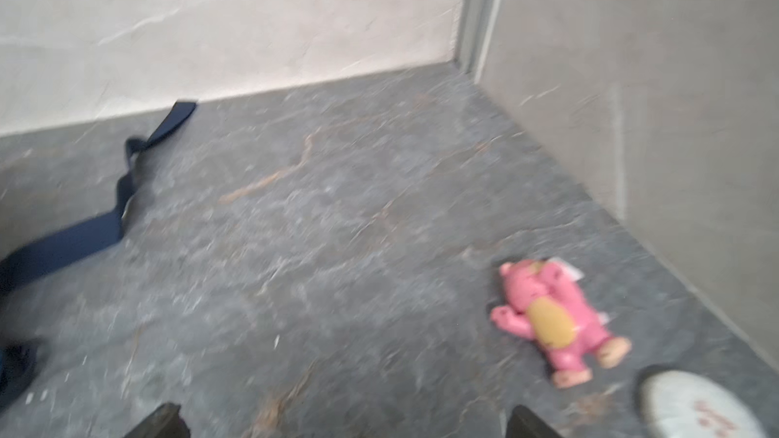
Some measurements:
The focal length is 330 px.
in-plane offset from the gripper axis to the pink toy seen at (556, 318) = 4.3 in right; 1.0 in down
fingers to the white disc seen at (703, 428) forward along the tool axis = 1.3 in
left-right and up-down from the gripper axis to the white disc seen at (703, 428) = 6.5 in right; 2.2 in down
